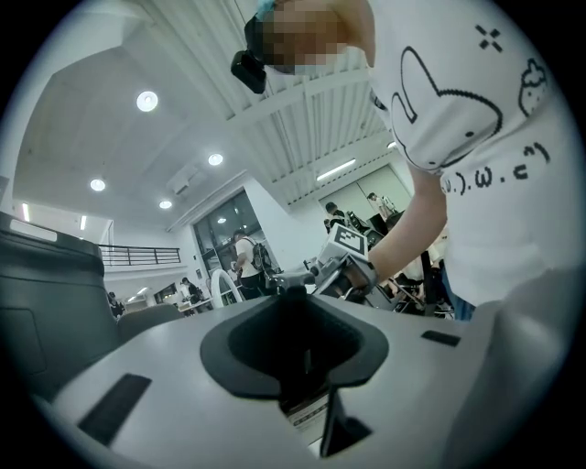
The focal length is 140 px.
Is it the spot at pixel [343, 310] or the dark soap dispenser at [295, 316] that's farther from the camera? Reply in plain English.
The dark soap dispenser at [295, 316] lies farther out.
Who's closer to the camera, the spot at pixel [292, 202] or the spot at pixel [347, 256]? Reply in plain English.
The spot at pixel [347, 256], it seems.
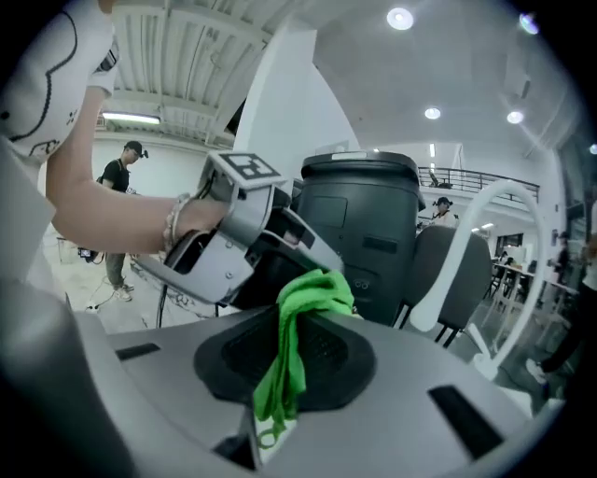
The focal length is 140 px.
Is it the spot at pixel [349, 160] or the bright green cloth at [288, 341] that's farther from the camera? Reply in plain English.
The spot at pixel [349, 160] lies farther out.
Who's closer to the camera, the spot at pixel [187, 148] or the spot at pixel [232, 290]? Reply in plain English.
The spot at pixel [232, 290], it seems.
